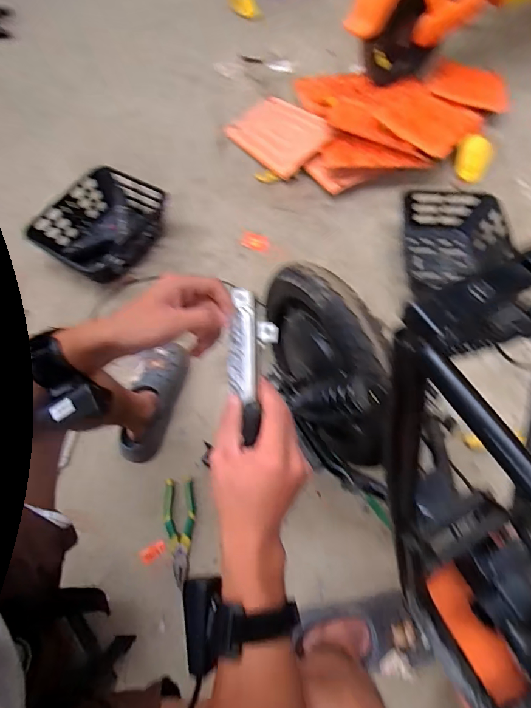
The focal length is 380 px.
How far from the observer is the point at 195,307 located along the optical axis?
1.178 feet

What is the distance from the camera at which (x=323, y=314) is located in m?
0.582

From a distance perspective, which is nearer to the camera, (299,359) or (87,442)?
(299,359)

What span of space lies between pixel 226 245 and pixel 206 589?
3.167ft

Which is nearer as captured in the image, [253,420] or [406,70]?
[253,420]

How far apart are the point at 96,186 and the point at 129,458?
2.611ft

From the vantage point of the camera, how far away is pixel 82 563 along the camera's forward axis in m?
0.731

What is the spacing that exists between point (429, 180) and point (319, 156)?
340 mm

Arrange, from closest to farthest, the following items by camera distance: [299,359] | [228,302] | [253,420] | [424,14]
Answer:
[253,420]
[228,302]
[299,359]
[424,14]

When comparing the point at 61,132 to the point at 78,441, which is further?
the point at 61,132

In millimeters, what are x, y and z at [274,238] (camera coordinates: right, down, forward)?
(27, -355, 1186)

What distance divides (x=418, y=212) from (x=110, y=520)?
111.3 cm

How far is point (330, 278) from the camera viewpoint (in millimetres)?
573

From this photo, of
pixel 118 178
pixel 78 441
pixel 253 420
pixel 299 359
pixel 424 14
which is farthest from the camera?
pixel 424 14

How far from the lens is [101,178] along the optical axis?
1.113 m

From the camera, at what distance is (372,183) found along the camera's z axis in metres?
1.167

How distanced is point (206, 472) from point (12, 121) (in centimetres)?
131.6

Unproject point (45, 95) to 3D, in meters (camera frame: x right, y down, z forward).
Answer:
(-0.699, -0.821, 1.221)

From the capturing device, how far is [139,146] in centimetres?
138.2

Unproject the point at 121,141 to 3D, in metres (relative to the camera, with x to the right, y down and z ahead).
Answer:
(-0.482, -0.709, 1.283)

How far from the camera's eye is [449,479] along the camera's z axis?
55.8 cm

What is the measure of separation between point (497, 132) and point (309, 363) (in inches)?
46.45

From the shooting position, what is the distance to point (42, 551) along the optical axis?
427mm
